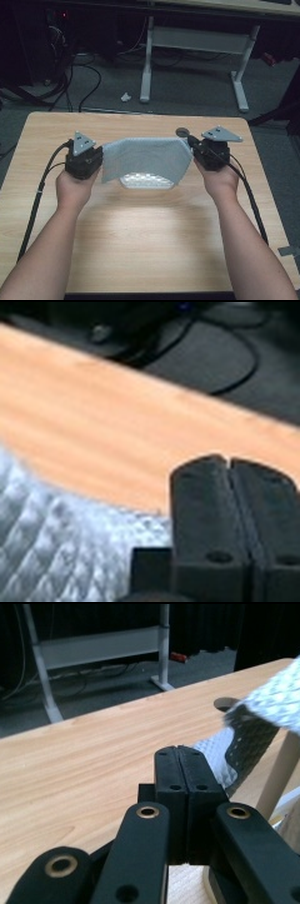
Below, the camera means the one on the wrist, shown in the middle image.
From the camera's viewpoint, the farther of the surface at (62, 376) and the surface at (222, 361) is the surface at (222, 361).
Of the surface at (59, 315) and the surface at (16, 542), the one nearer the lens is the surface at (16, 542).
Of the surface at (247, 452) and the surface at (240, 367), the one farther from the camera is the surface at (240, 367).
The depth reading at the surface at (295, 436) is 0.388 m.
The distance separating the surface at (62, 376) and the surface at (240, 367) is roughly 1.299 m.
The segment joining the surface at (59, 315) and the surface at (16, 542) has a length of 1.609 m.
